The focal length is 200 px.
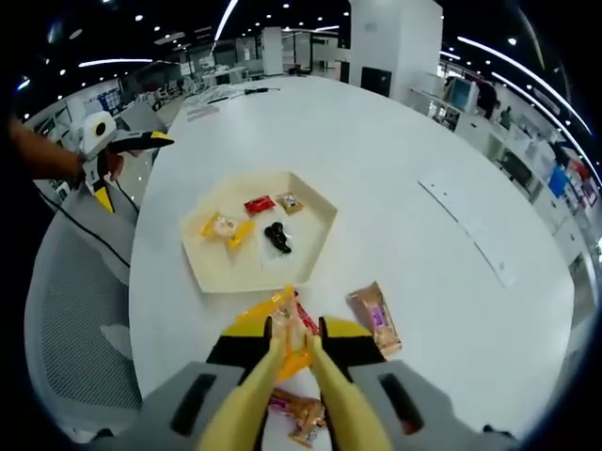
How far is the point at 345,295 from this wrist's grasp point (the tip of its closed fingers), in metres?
0.104

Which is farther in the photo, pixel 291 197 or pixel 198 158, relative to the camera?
pixel 198 158

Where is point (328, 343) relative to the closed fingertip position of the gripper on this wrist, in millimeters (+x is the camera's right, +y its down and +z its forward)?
(2, -7, -54)

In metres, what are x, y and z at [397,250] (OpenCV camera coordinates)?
(0.142, 0.029, 0.255)

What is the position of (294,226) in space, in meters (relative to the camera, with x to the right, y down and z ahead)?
(-0.003, -0.004, 0.276)

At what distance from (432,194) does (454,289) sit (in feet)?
0.678

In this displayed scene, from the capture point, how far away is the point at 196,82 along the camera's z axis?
4189mm

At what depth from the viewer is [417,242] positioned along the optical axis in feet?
0.859

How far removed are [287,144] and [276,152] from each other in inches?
1.92

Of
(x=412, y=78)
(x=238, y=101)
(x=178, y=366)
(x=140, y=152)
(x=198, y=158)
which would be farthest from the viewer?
(x=412, y=78)

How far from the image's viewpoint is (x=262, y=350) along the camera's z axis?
0.070 m

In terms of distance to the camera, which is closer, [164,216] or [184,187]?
[164,216]

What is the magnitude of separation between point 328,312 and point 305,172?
10.31 inches

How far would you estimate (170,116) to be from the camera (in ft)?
11.164

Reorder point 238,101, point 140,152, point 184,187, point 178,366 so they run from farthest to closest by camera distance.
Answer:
1. point 238,101
2. point 184,187
3. point 140,152
4. point 178,366

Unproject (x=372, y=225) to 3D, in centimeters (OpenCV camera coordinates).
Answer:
(11.3, -0.8, 28.5)

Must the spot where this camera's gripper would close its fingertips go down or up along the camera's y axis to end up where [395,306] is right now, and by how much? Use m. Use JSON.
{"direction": "down", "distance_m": 0.037}

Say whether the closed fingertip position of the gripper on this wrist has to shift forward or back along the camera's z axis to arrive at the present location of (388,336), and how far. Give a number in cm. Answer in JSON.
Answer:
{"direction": "forward", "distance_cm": 4.1}

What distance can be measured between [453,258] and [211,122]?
0.813 metres

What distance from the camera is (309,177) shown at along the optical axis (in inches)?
14.16

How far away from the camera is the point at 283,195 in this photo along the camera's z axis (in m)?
0.311

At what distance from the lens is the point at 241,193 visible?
12.52 inches

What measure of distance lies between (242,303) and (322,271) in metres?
0.105

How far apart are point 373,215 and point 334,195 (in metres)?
0.074

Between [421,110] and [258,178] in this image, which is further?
[421,110]

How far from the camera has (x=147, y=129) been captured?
0.984m

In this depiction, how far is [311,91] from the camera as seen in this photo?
877 mm
